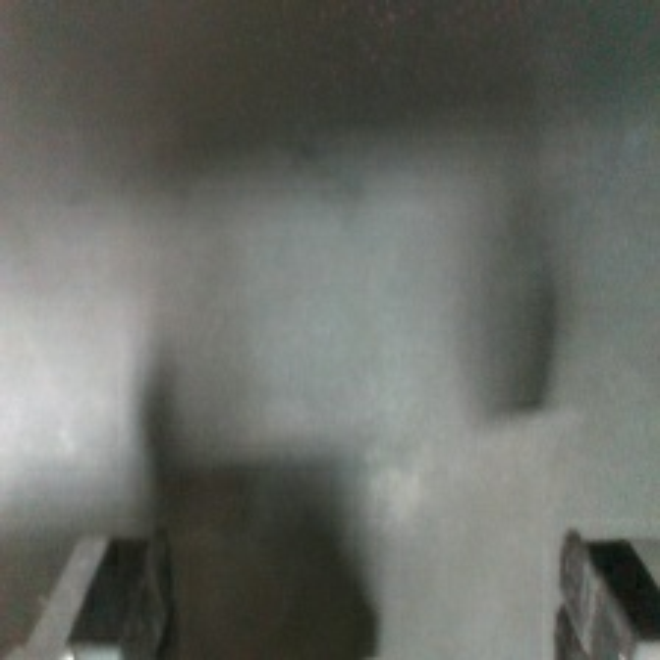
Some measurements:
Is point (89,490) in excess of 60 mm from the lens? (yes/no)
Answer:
yes
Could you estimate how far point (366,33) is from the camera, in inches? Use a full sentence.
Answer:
The range from the camera to point (366,33) is 2.8 in.
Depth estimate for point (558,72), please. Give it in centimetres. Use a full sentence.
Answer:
In this image, the depth of point (558,72) is roughly 7.6 cm.
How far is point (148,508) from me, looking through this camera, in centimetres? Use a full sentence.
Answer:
Relative to the camera, point (148,508) sits at a depth of 9.1 cm.
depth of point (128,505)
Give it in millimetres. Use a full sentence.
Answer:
The estimated depth of point (128,505) from the camera is 90 mm.
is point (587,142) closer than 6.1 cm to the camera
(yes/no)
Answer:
no
